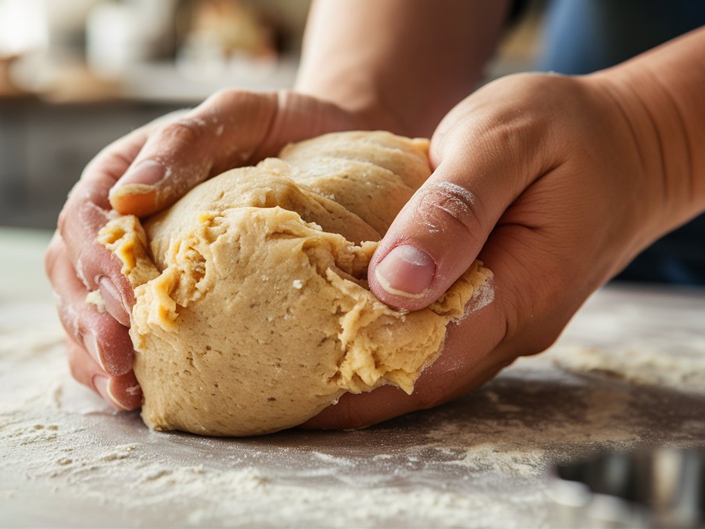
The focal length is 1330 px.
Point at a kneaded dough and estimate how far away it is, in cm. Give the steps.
Position in the image: (277, 289)
Endpoints: (137, 378), (428, 176)
Size in pixels = sqrt((428 - 137)**2 + (378 - 176)**2) = 354 px
Real size ~ 14.0 cm
Distance = focal length * real size / size in pixels = 1330 * 14.0 / 354 = 52.6 cm
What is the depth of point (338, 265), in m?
0.520
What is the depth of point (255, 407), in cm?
52.7
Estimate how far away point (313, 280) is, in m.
0.515
